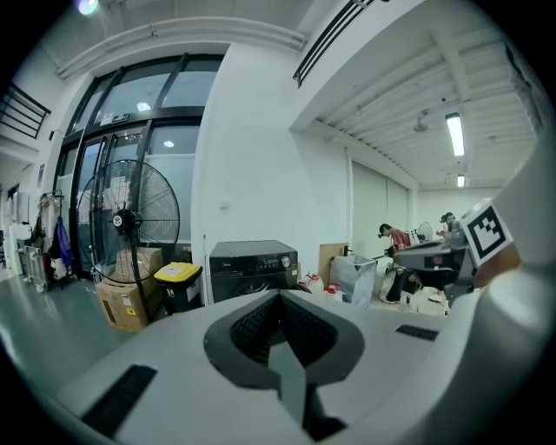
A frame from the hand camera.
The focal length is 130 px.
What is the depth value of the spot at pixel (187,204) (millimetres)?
1539mm.
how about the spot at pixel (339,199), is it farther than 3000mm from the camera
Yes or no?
No.
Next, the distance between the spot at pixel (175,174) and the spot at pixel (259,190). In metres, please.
1.206m.
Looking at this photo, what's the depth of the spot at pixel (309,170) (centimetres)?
173.5cm.
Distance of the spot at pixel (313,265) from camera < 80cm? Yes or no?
No.
